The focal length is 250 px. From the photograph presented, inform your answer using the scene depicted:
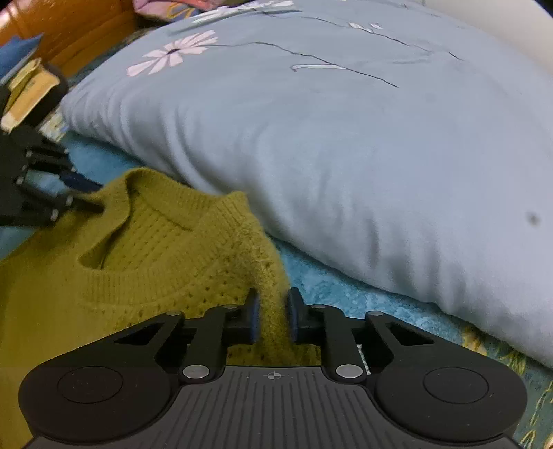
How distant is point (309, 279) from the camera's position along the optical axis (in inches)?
7.73

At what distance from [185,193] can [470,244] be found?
0.23 m

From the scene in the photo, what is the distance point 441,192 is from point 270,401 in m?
0.18

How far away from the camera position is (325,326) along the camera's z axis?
84mm

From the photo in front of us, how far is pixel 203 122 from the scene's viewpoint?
0.699 feet

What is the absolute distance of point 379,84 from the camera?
0.24 m

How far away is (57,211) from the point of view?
0.20 m

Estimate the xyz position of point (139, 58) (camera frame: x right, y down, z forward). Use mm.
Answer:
(-231, -306, 322)

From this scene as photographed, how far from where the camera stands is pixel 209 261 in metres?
0.15

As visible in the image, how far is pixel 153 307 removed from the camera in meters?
0.15

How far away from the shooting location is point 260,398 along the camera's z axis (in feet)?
0.16

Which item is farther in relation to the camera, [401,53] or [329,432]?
[401,53]

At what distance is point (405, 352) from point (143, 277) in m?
0.16

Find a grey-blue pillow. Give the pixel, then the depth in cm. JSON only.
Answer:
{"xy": [345, 137], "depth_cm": 19.7}

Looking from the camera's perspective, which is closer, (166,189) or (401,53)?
(166,189)

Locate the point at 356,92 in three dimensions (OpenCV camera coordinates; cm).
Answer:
(8.6, -15.1, 23.0)

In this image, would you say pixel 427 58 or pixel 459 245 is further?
pixel 427 58

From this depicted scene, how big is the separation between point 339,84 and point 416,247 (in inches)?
7.61
